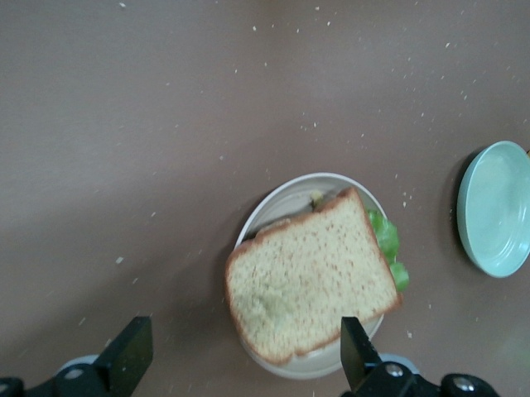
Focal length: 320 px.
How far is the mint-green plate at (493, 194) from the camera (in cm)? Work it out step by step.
Physical span: about 19.0 cm
Edge pixels: (493, 144), (493, 276)
Apparent span = 276 - 144 = 132 px
Depth = focal length * physical span / apparent span = 320 * 19.0 / 132 = 46.1 cm
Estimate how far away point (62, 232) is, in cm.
23.4
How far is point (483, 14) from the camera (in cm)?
47.2
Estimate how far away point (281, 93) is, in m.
0.317
